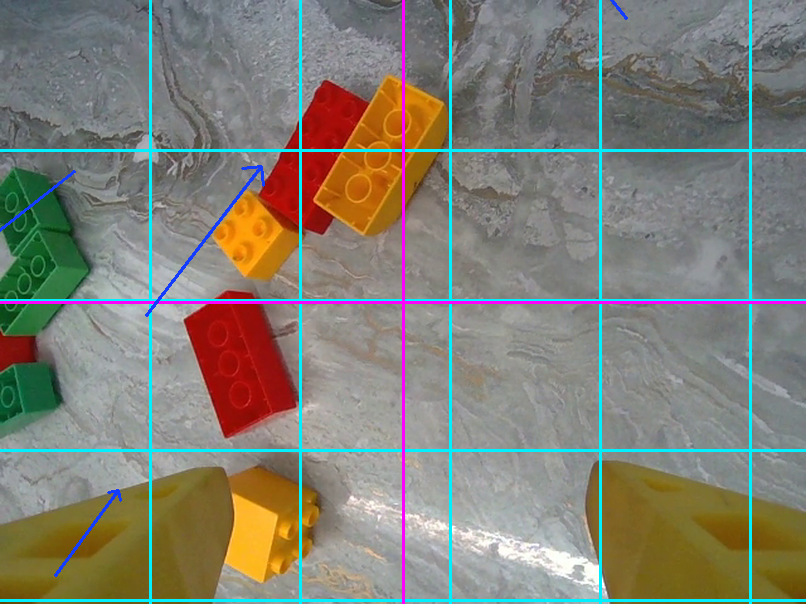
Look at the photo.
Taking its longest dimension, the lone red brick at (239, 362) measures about 2.5 inches.
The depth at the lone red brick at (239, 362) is 9.2 inches.
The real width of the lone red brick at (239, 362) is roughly 1.5 inches.
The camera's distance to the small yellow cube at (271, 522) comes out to 8.2 inches.
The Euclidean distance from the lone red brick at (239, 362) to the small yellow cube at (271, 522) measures 2.9 inches.
